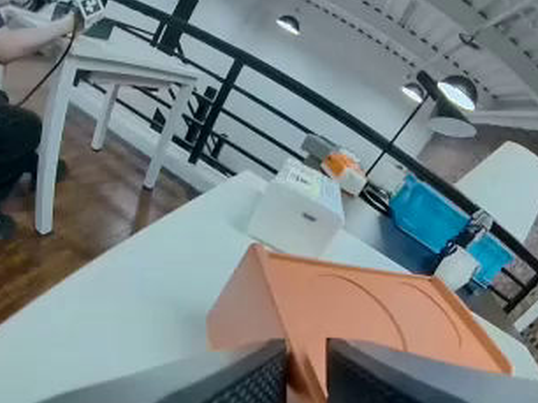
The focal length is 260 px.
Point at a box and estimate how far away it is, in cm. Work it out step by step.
Pixel: (298, 215)
Edge pixels: (264, 194), (338, 231)
Span in the image = √((338 - 264)² + (231 - 194)²) = 83 px
Physical span ≈ 9.2 cm
Depth = focal length · physical span / span in the image = 260 · 9.2 / 83 = 28.8 cm
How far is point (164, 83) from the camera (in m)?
1.122
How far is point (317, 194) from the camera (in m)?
0.305
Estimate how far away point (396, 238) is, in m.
0.680
